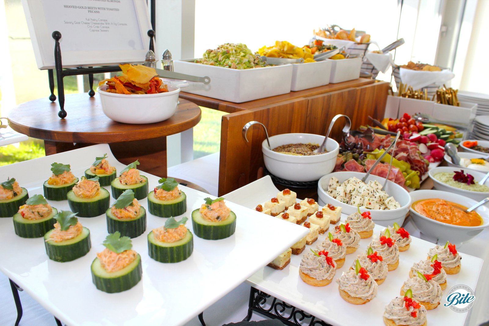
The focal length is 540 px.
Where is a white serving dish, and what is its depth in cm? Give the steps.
Location: (237, 80)
Endpoints: (174, 70), (290, 84)
Size in the image = sqrt((290 - 174)^2 + (84 - 70)^2) = 117 px
Actual size: about 30.5 cm
Distance from the camera = focal length * actual size / size in the image = 540 * 30.5 / 117 = 140.8 cm
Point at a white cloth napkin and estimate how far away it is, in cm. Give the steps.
Location: (424, 78)
Endpoints: (400, 78), (454, 75)
Size in the image = sqrt((454 - 400)^2 + (78 - 75)^2) = 54 px
Actual size: about 22.1 cm
Distance from the camera = focal length * actual size / size in the image = 540 * 22.1 / 54 = 221.0 cm
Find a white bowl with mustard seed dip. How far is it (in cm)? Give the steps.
Location: (299, 161)
Endpoints: (263, 156), (336, 158)
Size in the image = sqrt((336 - 263)^2 + (158 - 156)^2) = 73 px
Actual size: about 17.8 cm
Distance from the camera = focal length * actual size / size in the image = 540 * 17.8 / 73 = 131.7 cm
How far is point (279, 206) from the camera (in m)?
1.204
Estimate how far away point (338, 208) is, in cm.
120.1
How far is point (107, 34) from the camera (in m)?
1.151
